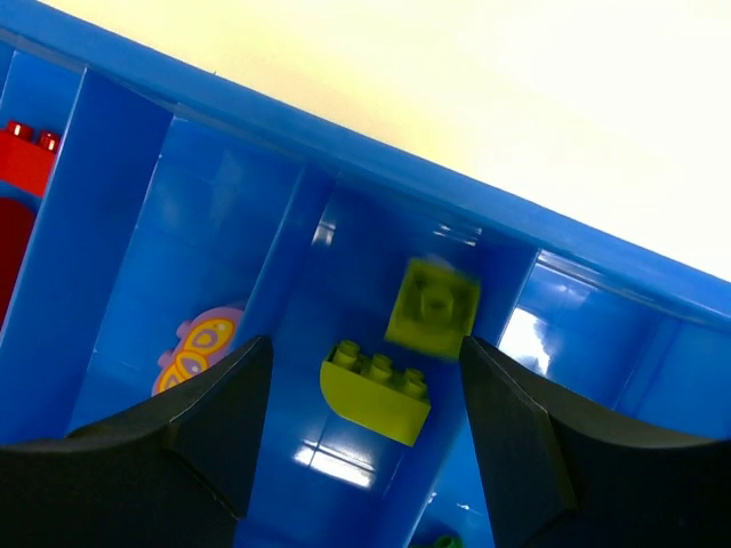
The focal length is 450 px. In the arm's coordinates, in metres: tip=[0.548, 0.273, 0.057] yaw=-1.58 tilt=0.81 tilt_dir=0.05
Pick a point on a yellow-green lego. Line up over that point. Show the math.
Yellow-green lego: pixel (371, 394)
Going straight down, the gripper lands at: (375, 319)
Error right in the picture ≈ 0.000 m
Error up in the picture ≈ -0.026 m
Picture right, in the arm's axes = (cos(yaw), sin(yaw)) = (cos(-1.58), sin(-1.58)) = (-0.009, -1.000)
Picture up, in the arm's axes = (-sin(yaw), cos(yaw)) = (1.000, -0.009)
Move = error right · picture right + error up · picture up = 0.000 · (-0.009, -1.000) + (-0.026) · (1.000, -0.009) = (-0.026, 0.000) m
New position = tip + move = (0.548, 0.273) + (-0.026, 0.000) = (0.522, 0.273) m
Distance to move = √((-0.026)² + 0.000²) = 0.026 m
Lined up before moving (within 0.02 m)? 0.026 ≥ 0.02, so no
